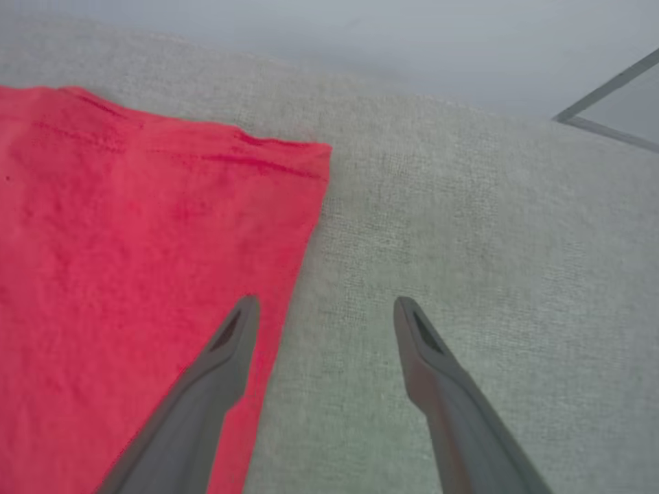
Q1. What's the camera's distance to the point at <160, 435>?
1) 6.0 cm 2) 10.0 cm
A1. 1

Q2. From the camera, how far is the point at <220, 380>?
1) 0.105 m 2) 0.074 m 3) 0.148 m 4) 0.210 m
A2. 2

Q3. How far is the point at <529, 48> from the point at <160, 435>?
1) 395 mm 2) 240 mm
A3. 1

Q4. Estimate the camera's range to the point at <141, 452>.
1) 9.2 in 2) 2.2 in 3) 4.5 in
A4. 2

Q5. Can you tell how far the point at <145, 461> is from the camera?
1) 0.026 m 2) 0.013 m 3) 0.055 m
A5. 3

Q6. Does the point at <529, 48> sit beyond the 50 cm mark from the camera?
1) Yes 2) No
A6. 2

